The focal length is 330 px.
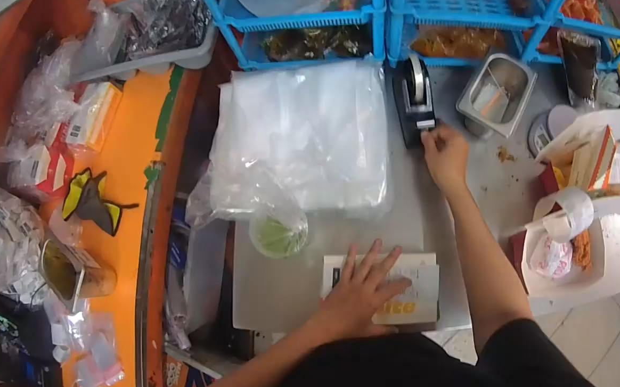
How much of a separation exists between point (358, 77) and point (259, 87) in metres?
0.190

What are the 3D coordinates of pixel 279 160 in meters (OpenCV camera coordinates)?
(-0.057, -0.061, 0.599)

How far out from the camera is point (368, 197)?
536 millimetres

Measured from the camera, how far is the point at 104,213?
660 millimetres

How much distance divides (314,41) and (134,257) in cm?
61.9

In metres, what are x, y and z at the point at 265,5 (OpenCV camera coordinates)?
(-0.094, -0.366, 0.564)

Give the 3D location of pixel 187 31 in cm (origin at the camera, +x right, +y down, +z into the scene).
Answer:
(-29.3, -37.0, 65.7)

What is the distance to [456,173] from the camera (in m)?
0.469

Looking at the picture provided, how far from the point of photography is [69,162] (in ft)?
2.498

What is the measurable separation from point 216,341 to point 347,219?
1.166m

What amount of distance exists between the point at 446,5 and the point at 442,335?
48.78 inches

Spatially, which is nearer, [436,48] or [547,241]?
[547,241]

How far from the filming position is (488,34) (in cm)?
59.3

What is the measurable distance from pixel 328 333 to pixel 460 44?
2.052 ft

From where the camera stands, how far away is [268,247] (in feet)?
1.631

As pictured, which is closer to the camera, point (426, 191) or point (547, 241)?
point (547, 241)

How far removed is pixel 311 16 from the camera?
1.657 feet

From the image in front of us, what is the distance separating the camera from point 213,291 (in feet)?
4.540

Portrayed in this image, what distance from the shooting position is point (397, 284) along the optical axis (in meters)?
0.461

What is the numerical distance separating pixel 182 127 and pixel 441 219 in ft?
2.073
